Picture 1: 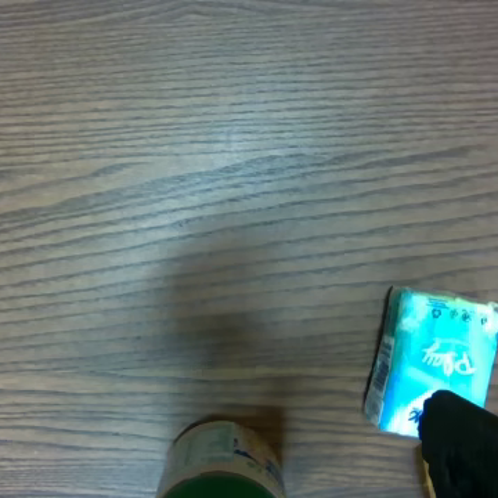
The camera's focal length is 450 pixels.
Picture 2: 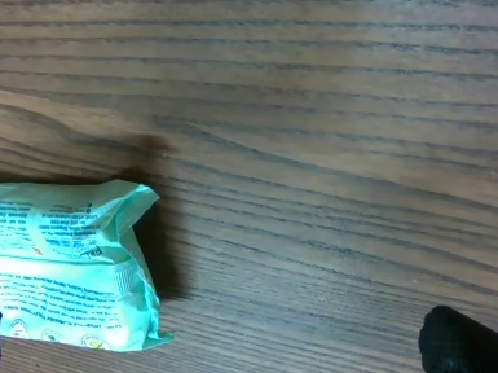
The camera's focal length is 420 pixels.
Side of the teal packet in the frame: left.
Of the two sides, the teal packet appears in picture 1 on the right.
